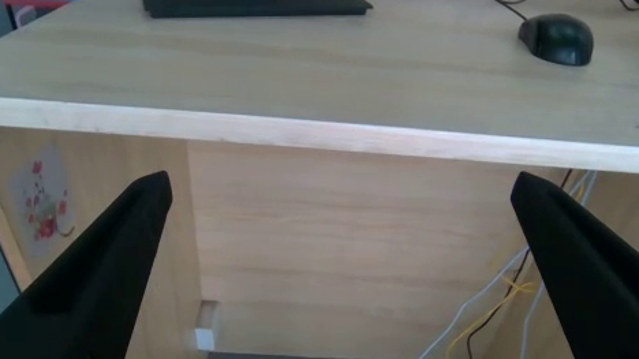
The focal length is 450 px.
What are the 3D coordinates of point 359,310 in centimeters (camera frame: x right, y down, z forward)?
(9.8, 30.8, 102.2)

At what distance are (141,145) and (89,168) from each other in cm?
13.4

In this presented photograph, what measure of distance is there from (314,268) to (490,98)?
0.692 meters

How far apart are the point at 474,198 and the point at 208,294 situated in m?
0.604

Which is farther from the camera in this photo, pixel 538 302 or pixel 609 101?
pixel 538 302

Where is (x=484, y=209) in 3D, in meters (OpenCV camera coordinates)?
(0.318, 0.059, 0.848)

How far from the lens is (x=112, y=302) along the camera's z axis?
0.089 metres

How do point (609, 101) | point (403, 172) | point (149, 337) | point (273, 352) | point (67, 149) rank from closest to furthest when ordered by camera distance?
point (609, 101)
point (67, 149)
point (149, 337)
point (403, 172)
point (273, 352)

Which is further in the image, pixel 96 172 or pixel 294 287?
pixel 294 287

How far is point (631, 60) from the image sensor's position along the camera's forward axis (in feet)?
1.350

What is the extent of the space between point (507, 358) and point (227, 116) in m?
0.986

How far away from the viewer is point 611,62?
1.322 ft

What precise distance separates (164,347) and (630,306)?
0.754 m

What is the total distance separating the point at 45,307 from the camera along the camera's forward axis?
80mm

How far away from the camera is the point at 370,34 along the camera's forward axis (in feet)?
1.329

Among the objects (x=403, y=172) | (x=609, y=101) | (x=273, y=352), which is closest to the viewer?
(x=609, y=101)

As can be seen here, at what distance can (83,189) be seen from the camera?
41.3 centimetres

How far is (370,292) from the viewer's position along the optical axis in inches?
38.82

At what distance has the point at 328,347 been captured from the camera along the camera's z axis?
1110mm

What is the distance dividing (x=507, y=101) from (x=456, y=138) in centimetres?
7.6

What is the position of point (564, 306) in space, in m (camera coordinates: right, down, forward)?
(0.059, 0.030, 0.104)

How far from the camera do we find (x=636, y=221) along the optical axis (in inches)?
26.38

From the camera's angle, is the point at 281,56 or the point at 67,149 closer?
the point at 281,56
